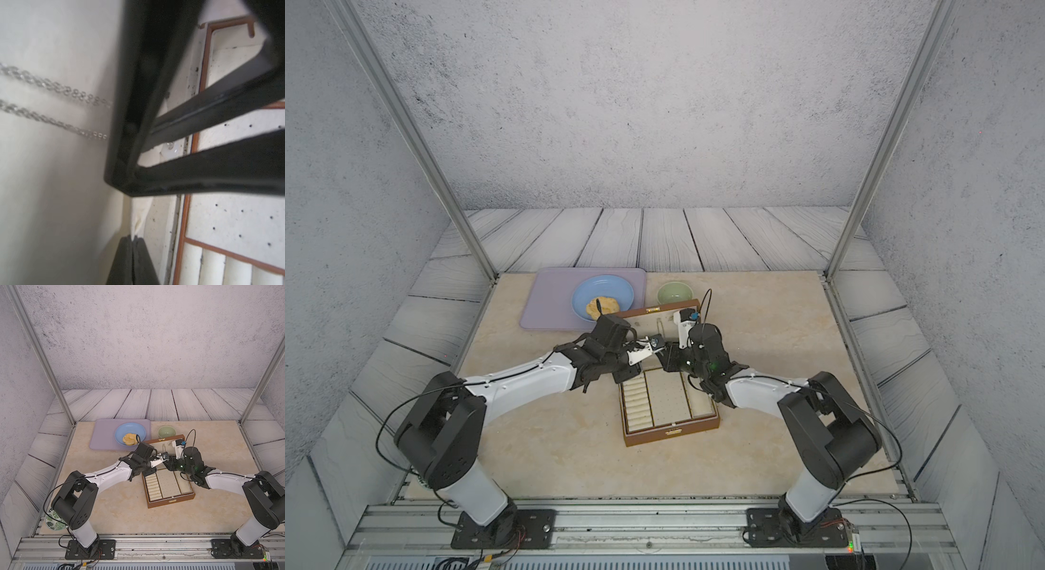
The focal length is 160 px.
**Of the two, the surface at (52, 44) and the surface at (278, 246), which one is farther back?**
surface at (278, 246)

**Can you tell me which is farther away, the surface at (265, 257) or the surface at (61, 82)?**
surface at (265, 257)

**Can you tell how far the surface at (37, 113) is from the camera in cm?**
6.2

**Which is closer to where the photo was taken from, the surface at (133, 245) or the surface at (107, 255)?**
surface at (133, 245)

